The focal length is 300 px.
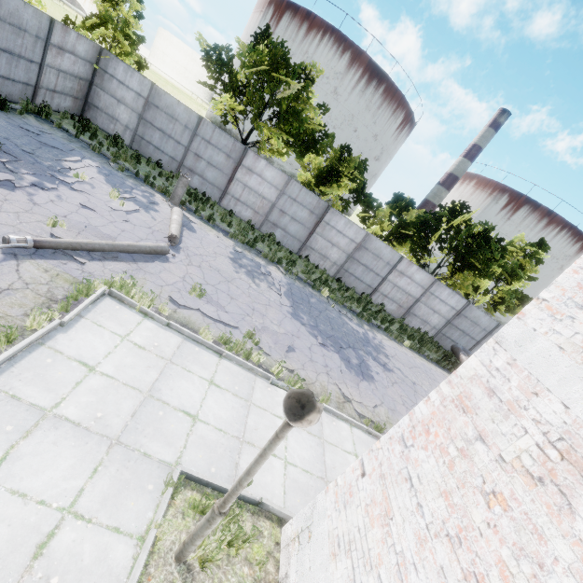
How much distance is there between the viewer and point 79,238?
791 centimetres

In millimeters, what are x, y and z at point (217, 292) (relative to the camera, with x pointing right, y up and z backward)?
(-2432, -32, -9816)

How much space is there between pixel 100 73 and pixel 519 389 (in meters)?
21.9

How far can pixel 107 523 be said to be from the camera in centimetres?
368

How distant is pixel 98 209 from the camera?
31.6 feet

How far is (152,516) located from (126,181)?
1306 cm

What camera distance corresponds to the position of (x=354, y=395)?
954 centimetres

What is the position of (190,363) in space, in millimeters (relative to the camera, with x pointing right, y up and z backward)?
(-2247, -1602, -6622)

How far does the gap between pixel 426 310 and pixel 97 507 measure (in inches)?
820

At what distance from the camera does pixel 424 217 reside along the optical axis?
2038 centimetres

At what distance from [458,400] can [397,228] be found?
1951cm

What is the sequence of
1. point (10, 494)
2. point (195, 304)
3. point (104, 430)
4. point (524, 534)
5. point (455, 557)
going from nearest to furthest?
point (524, 534) → point (455, 557) → point (10, 494) → point (104, 430) → point (195, 304)

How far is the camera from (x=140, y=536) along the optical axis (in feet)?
12.3

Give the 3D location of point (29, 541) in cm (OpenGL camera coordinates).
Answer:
(-285, -272, -320)

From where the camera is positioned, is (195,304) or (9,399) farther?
(195,304)

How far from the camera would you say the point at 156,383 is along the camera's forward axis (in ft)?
18.7

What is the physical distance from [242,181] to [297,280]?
7186 mm

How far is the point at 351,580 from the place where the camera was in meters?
3.24

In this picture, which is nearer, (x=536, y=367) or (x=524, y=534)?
(x=524, y=534)

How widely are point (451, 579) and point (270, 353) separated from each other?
662 centimetres

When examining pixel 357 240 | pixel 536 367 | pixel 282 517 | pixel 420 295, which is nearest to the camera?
pixel 536 367

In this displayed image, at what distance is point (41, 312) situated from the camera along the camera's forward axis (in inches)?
217

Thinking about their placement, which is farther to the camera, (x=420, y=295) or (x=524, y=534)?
(x=420, y=295)
